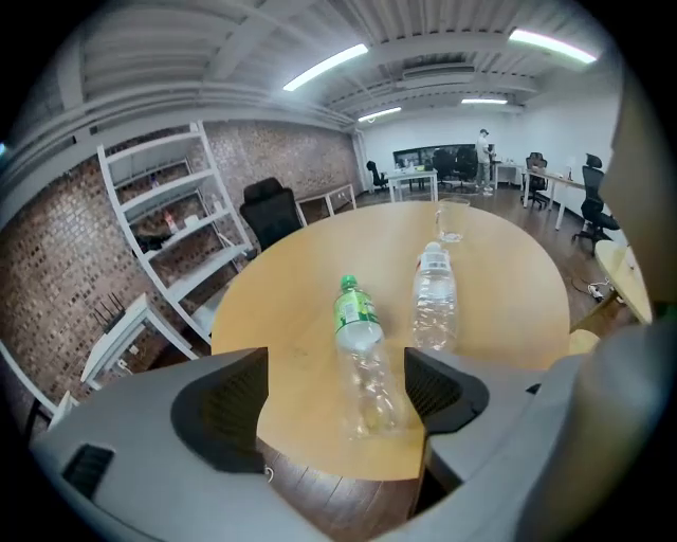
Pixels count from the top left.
The distance from the camera to the spot at pixel column 235, row 140 is 181.3 centimeters.
Checking the spot at pixel column 362, row 416 against the spot at pixel column 260, row 235, the farther from the camera turns out to be the spot at pixel column 260, row 235.
The actual distance between the spot at pixel column 260, row 235 and the spot at pixel column 362, row 416 is close to 150.5 centimeters.
